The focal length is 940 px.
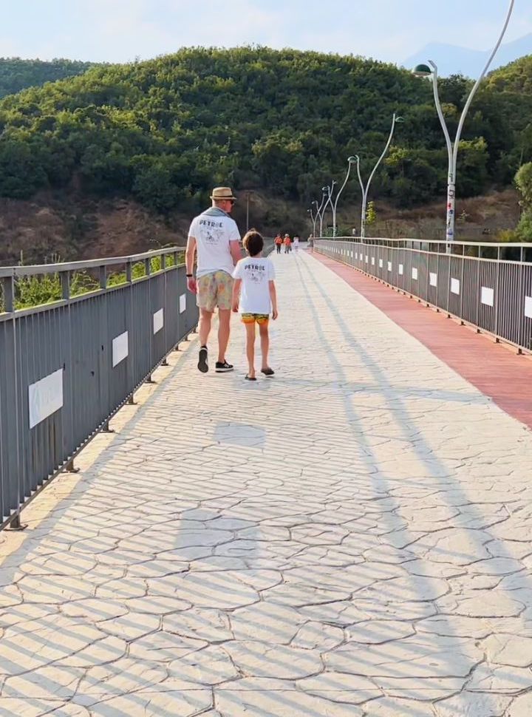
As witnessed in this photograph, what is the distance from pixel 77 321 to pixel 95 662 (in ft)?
10.1

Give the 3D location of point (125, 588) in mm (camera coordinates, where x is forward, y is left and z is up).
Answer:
(3922, 583, -955)

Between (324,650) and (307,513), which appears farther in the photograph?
(307,513)

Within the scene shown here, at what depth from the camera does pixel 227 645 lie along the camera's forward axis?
336 cm

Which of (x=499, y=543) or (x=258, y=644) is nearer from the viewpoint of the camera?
(x=258, y=644)

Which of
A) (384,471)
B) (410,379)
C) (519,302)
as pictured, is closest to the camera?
(384,471)

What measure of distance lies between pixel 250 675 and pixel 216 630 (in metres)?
0.39

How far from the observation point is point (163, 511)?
16.5 ft

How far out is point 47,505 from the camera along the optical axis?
5.24m

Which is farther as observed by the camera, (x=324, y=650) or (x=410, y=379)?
(x=410, y=379)

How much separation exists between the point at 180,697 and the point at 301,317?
14.5m

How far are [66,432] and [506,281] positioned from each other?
797cm

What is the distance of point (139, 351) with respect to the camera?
8.77m

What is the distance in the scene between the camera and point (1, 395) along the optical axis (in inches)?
170

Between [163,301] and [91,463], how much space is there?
4706 mm

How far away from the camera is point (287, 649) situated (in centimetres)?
333

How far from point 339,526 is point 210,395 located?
13.7 feet

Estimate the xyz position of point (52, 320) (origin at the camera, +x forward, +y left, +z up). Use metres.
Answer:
(5.30, 1.20, 0.21)

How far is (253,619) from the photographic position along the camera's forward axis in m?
3.60

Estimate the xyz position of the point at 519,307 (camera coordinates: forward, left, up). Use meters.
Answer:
(11.66, -3.13, 0.63)

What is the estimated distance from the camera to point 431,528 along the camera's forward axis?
187 inches

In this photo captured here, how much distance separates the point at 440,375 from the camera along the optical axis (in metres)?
10.0

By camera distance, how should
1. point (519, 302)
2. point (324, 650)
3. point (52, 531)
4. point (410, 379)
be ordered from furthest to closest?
point (519, 302)
point (410, 379)
point (52, 531)
point (324, 650)
